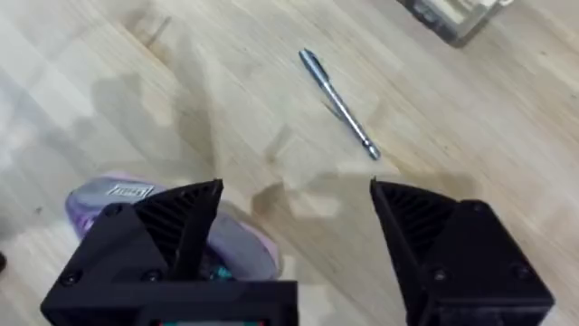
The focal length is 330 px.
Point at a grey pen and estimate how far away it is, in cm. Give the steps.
Pixel: (339, 103)
Opposite edges: (301, 49), (374, 160)
Size in pixels = √((374 - 301)² + (160 - 49)²) = 133 px
Physical size ≈ 14.4 cm
Distance = focal length × physical size / size in pixels = 330 × 14.4 / 133 = 35.7 cm
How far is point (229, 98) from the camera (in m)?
0.375
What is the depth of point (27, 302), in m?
0.380
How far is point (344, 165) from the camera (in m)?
0.358
